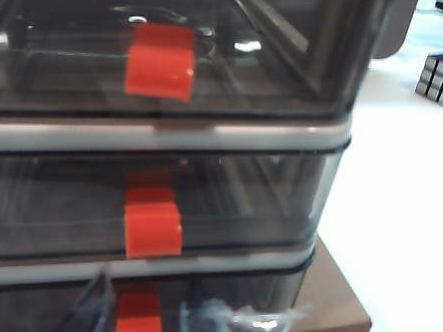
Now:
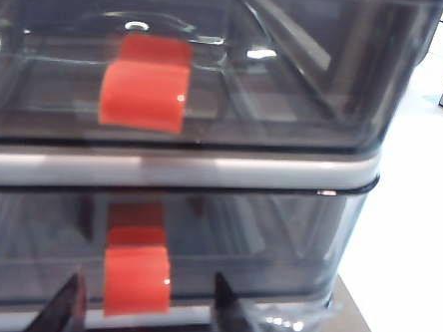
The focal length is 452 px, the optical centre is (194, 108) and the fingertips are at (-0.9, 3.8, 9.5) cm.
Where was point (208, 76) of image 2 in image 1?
[200, 65]
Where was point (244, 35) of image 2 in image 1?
[232, 26]
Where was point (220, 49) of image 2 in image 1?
[209, 40]
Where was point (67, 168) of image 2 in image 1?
[89, 136]
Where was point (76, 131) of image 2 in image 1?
[94, 104]
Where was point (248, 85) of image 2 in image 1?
[239, 67]
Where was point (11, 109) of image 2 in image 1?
[35, 87]
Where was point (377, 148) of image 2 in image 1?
[349, 114]
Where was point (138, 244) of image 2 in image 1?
[152, 201]
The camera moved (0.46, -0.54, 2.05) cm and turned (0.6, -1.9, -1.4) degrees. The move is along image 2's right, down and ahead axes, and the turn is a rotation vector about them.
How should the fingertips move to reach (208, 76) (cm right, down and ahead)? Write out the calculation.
Same point in image 1: (200, 65)
Lens distortion: small
With the camera's turn undone = (200, 65) rotated by (-0.6, 1.9, 1.4) degrees = (216, 70)
Disparity in x = 216 - 208 = 8 px, too small to triangulate
Estimated depth ~ 10.4 cm
Right of the camera = (x - centre x) * depth / focal length = (208 - 194) * 10.4 / 452 = 0.3 cm
Down from the camera = (y - centre y) * depth / focal length = (76 - 108) * 10.4 / 452 = -0.7 cm
From the fingertips = (right, down, depth) - fingertips = (0.3, -0.7, 10.4) - (-0.9, 3.8, 9.5) = (1.2, -4.5, 0.9) cm
Is that point where the fingertips would close? no
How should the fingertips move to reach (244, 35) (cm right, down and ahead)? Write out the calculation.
Same point in image 1: (232, 26)
Lens distortion: small
With the camera's turn undone = (232, 26) rotated by (-0.6, 1.9, 1.4) degrees = (249, 32)
Disparity in x = 249 - 244 = 5 px, too small to triangulate
Estimated depth ~ 10.0 cm
Right of the camera = (x - centre x) * depth / focal length = (244 - 194) * 10.0 / 452 = 1.1 cm
Down from the camera = (y - centre y) * depth / focal length = (35 - 108) * 10.0 / 452 = -1.6 cm
From the fingertips = (right, down, depth) - fingertips = (1.1, -1.6, 10.0) - (-0.9, 3.8, 9.5) = (2.0, -5.4, 0.5) cm
Is that point where the fingertips would close? no
